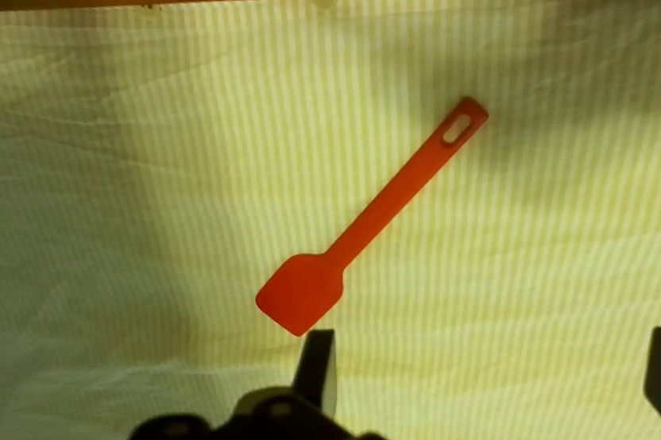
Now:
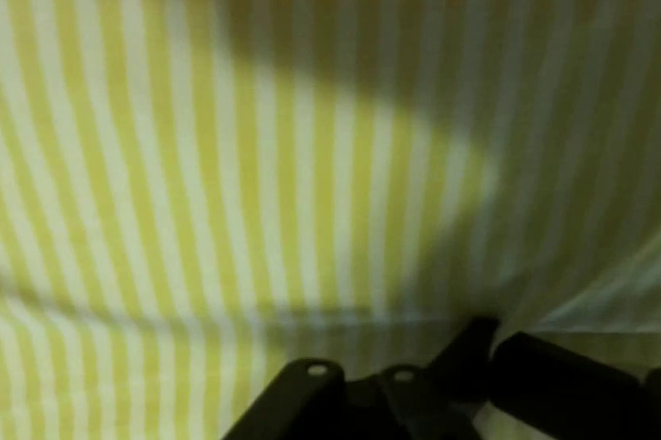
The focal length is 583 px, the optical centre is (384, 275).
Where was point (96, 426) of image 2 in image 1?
[552, 254]
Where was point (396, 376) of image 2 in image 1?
on the gripper
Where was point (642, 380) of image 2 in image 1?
on the gripper
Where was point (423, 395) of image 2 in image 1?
on the gripper
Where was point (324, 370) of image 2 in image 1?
on the gripper
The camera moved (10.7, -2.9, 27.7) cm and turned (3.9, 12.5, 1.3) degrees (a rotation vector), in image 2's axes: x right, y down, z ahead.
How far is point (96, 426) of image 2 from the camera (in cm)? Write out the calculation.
Same point in image 1: (552, 254)
Lens distortion: small
Corrected for the turn = (552, 254) rotated by (-3.9, -12.5, -1.3) degrees = (420, 292)
Parallax in x = 420 - 96 = 324 px
Pixels from centre = 420 - 384 = 36 px
Depth = (focal length · move right - pixels from centre · move ahead) / parallax = (583 · 10.7 - 36 · 27.7) / 324 = (6238.1 - 997.2) / 324 = 5240.9 / 324 = 16.2 cm
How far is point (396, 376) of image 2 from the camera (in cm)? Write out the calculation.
Same point in image 1: it moves with the camera, so can't triangulate
Depth by eye ≈ 12.6 cm
